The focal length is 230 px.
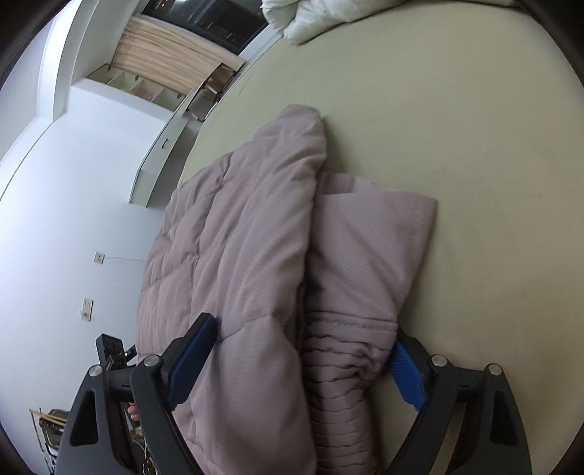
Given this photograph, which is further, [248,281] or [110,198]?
[110,198]

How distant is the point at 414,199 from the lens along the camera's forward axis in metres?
0.101

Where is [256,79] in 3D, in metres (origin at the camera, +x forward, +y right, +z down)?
(0.632, -0.132, -0.630)

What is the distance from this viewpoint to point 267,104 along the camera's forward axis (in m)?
0.412

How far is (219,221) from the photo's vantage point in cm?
16.1

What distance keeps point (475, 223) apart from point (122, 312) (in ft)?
6.723

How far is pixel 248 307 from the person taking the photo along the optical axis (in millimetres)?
94

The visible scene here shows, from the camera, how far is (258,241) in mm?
109

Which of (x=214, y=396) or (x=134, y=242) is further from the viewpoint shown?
(x=134, y=242)

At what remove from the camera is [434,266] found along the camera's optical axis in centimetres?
9.7

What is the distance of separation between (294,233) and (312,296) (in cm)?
3.1

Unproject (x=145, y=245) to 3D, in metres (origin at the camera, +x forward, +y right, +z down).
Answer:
(1.727, -1.329, -0.066)

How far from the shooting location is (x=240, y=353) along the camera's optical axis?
0.086 meters

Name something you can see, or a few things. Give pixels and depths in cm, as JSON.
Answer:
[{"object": "ribbed cuff", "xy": [339, 369], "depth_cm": 8.6}, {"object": "desk", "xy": [164, 146], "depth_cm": 158.5}]

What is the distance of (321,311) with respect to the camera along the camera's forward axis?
0.098 metres

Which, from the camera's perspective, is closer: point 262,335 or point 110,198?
point 262,335

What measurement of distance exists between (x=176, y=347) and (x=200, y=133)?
136.8cm

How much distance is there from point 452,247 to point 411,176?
2.20 inches
